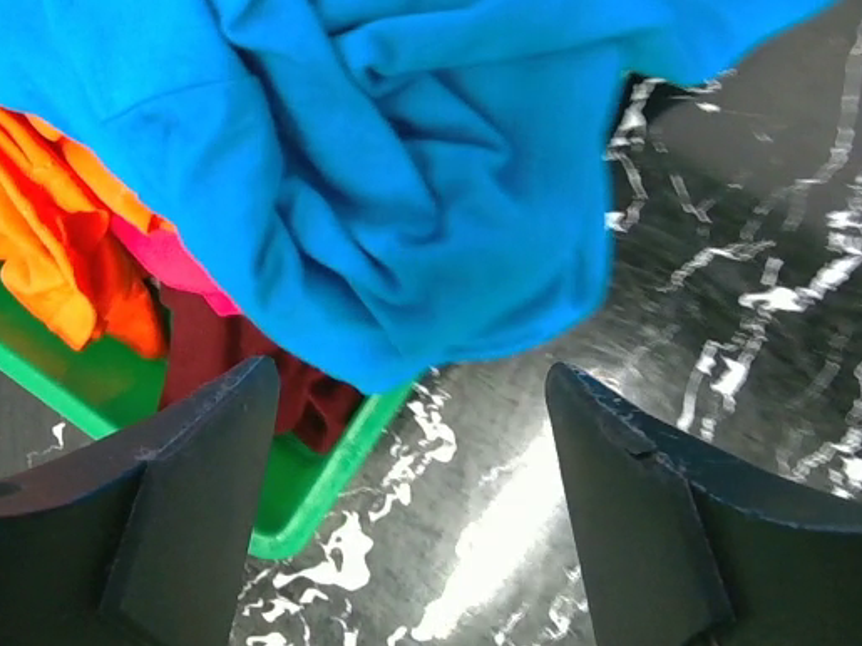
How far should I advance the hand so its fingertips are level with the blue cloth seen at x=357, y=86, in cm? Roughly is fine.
Roughly 5 cm.
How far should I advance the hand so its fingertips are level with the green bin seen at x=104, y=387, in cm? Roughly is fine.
Roughly 7 cm.
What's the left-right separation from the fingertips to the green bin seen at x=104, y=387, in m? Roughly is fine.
Just about 0.13 m left.
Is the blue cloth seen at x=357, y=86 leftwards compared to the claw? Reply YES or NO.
YES
